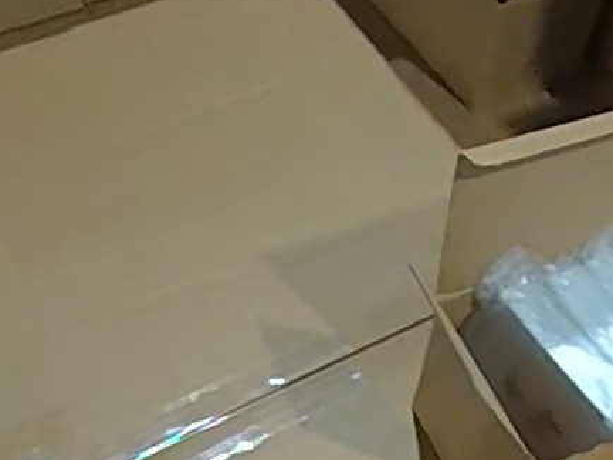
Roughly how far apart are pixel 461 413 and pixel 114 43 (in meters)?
0.379

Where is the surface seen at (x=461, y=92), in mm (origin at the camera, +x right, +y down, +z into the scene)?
(114, -100, 676)

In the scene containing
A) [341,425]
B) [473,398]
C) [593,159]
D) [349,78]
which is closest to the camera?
[593,159]

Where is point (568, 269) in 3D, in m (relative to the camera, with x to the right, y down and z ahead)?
(0.125, 0.019, 0.440)

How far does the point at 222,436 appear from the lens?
48.7 cm

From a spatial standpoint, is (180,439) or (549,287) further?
(180,439)

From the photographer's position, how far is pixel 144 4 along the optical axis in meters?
0.696

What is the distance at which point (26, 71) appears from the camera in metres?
0.657

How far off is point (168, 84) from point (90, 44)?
6.4 cm

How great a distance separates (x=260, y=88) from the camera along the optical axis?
0.664m

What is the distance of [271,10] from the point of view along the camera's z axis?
2.260 feet

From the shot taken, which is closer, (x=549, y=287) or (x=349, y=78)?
(x=549, y=287)

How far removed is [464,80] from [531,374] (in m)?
0.288

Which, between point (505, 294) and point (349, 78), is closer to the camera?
point (505, 294)

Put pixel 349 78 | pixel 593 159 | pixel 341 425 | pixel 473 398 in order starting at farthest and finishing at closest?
pixel 349 78
pixel 341 425
pixel 473 398
pixel 593 159

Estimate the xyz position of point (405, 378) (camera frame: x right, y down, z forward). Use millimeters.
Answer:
(55, 82, 513)

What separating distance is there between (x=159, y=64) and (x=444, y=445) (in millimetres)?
352

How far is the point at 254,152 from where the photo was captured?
68.4 centimetres

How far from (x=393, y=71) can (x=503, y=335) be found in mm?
284

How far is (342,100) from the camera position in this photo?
674 millimetres

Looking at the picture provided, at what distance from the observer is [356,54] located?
66.4 cm

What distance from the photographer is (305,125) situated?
2.223 ft

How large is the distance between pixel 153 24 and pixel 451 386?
14.48 inches
